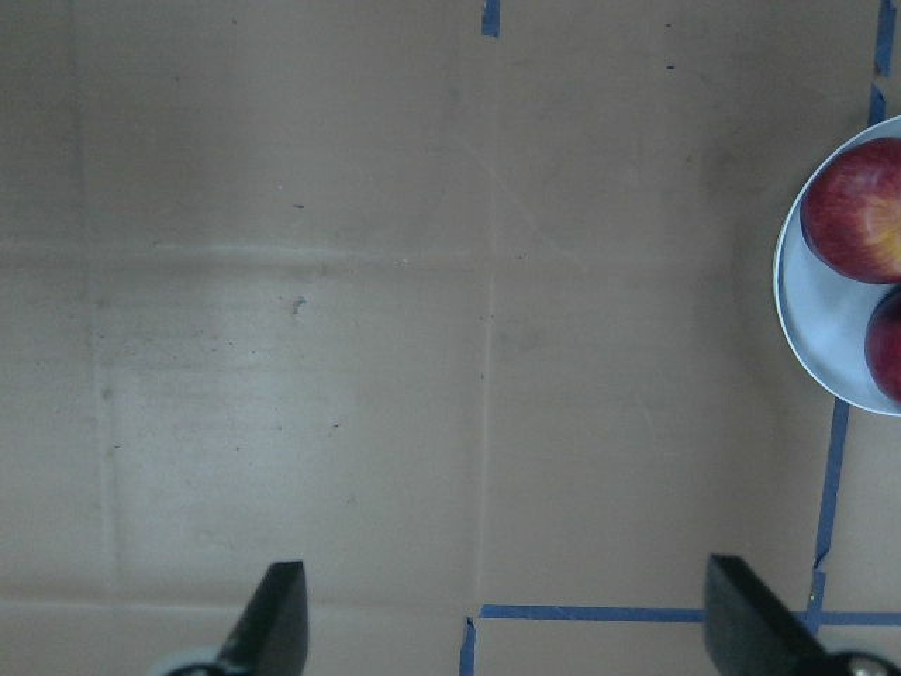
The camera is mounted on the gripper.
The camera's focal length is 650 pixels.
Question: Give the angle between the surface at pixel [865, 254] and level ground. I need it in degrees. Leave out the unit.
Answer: 61

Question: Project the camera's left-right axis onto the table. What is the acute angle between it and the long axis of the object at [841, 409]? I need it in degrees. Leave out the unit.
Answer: 89

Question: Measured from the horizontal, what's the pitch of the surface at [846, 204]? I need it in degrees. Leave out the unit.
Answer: 68

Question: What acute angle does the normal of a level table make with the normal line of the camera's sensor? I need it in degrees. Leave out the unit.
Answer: 9

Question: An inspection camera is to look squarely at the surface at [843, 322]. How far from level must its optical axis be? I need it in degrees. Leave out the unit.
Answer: 87

